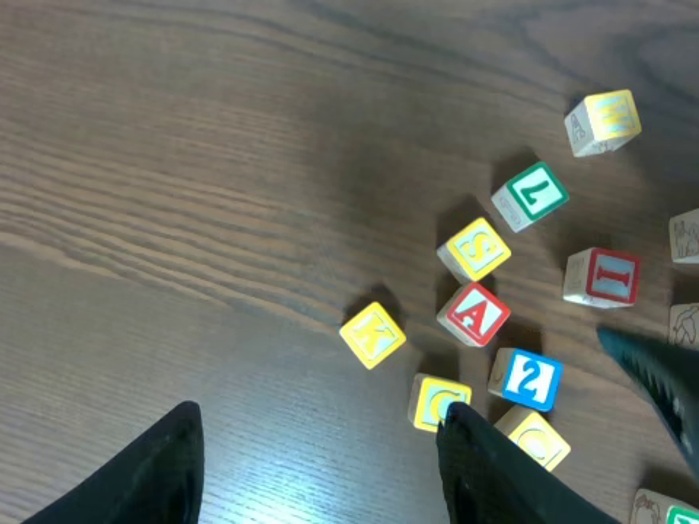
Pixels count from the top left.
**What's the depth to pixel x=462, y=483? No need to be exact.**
~7 centimetres

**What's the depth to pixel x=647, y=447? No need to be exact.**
~31 centimetres

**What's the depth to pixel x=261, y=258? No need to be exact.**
~32 centimetres

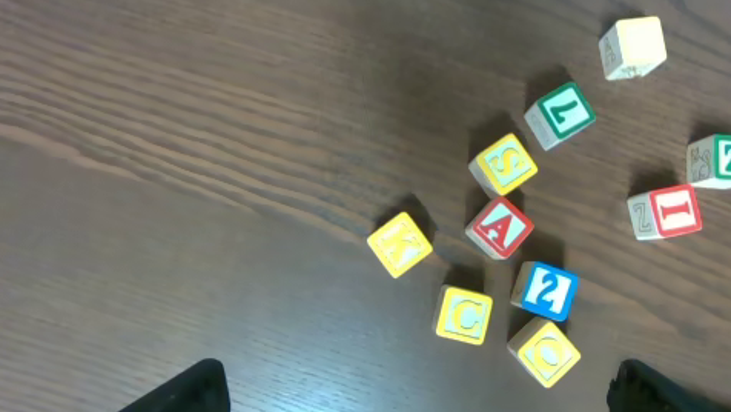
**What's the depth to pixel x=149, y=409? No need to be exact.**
~8 centimetres

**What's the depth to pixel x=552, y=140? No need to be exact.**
~32 centimetres

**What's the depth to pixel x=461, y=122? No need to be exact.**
~34 centimetres

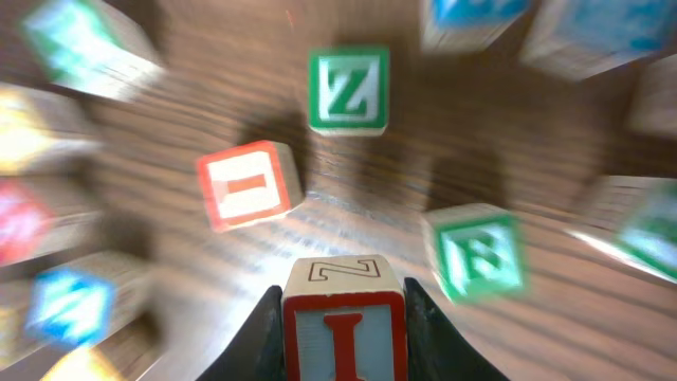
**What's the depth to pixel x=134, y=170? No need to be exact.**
~18 centimetres

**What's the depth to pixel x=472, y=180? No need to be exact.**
~16 centimetres

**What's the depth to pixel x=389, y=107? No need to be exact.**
~16 centimetres

